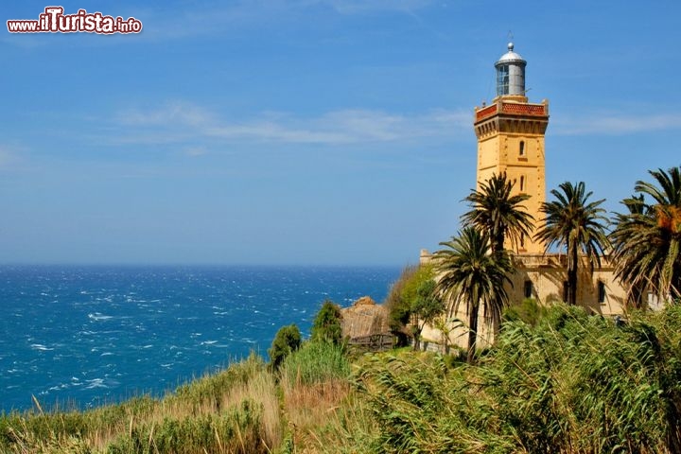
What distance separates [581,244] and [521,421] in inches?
1012

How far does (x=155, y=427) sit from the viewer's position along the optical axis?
15.6 metres

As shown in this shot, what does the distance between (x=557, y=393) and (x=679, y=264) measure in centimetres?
1814

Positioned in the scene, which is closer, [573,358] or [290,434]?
[573,358]

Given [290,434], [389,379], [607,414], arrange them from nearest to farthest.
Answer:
[607,414] → [389,379] → [290,434]

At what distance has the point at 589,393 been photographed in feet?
35.3

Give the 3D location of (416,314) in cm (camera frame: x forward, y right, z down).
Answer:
(4194, 475, 546)

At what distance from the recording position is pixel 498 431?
37.9ft

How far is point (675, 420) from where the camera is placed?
1084cm

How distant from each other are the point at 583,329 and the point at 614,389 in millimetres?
1939

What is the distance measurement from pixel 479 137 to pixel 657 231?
18.3m

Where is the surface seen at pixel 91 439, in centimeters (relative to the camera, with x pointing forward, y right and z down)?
(1627, -603, 514)

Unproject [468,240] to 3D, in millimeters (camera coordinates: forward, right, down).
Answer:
(32594, 6211, 665)

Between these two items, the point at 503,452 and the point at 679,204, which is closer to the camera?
the point at 503,452

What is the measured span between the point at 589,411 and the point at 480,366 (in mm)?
2623

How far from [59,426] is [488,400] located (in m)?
15.1

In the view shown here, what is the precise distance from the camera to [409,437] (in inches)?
456

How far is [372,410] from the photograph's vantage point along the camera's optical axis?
12.3m

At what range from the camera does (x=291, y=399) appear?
2041 cm

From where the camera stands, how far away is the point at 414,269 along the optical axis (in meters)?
51.2

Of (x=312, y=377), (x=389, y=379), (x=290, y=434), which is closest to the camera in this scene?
(x=389, y=379)

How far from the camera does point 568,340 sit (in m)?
12.4
